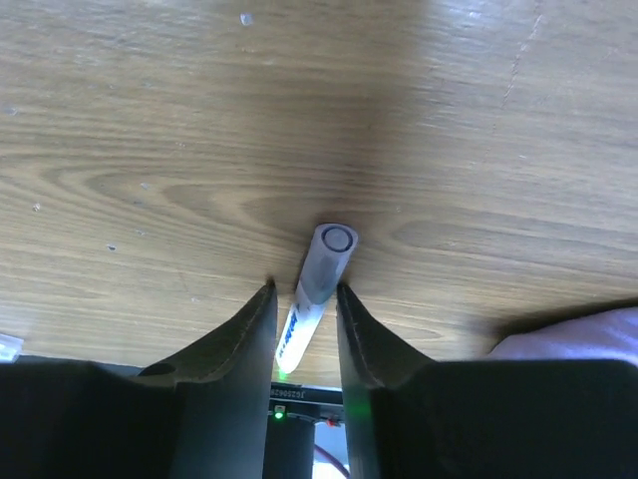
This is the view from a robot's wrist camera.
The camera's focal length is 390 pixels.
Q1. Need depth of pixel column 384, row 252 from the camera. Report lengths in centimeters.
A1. Approximately 12.6 centimeters

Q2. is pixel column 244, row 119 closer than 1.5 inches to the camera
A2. Nope

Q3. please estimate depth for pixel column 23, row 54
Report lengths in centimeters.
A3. Approximately 7.4 centimeters

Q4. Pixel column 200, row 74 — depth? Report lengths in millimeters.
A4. Approximately 76 millimeters

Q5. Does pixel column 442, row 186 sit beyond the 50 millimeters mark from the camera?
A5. Yep

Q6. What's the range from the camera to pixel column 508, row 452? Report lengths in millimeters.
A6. Approximately 30 millimeters

